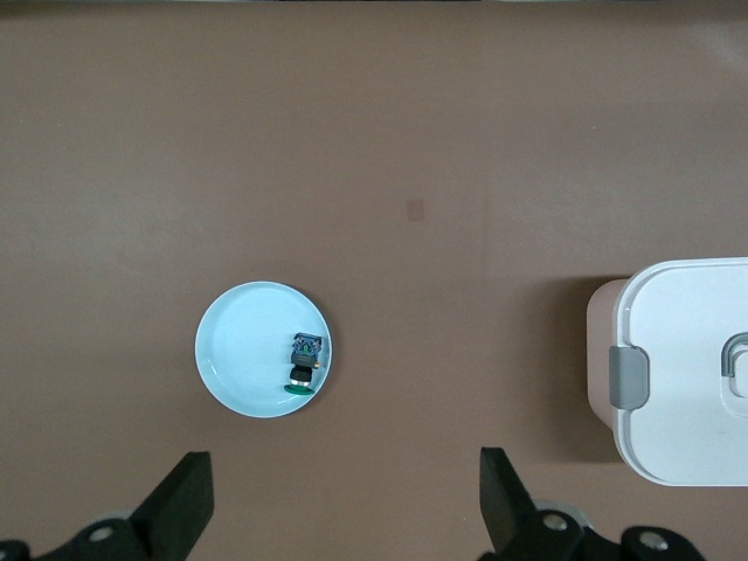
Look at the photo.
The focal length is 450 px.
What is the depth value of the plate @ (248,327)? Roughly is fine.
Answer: approx. 62 cm
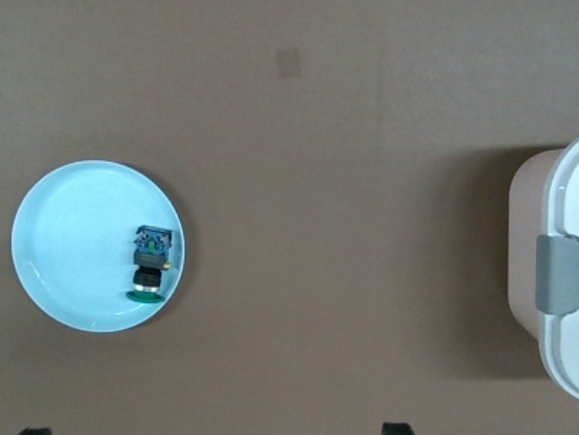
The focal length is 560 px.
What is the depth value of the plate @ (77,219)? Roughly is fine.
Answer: approx. 60 cm
